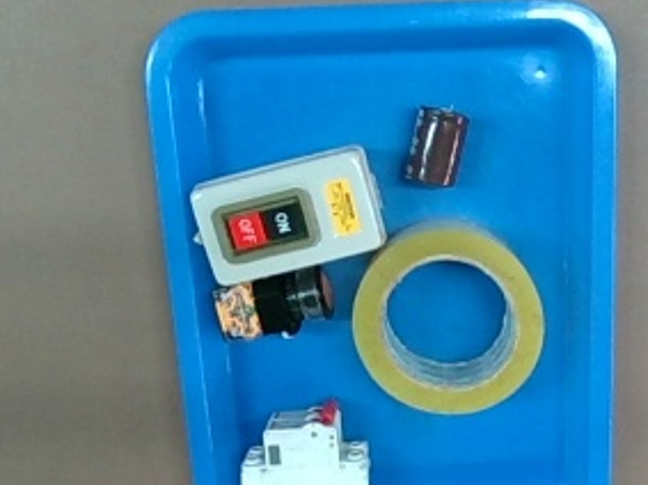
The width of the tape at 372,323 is 11.0 cm.
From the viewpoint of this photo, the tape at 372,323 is 51.5 cm away.
